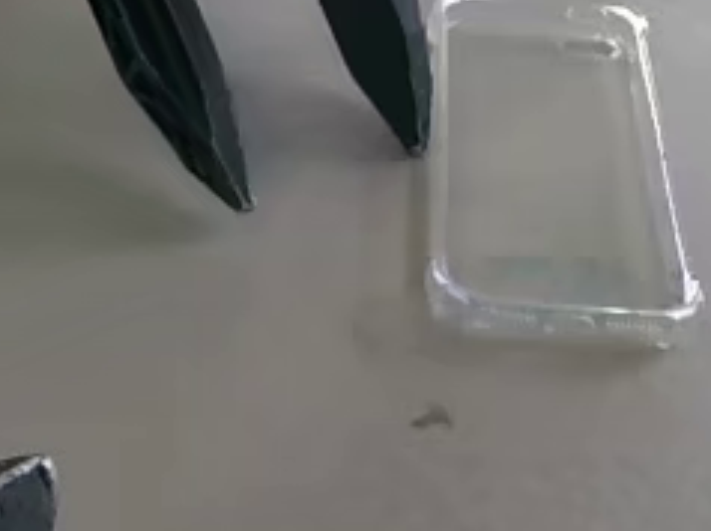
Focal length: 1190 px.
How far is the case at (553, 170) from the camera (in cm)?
30.0
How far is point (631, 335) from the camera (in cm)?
25.1
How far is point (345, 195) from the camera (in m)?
0.275
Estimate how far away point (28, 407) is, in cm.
23.0
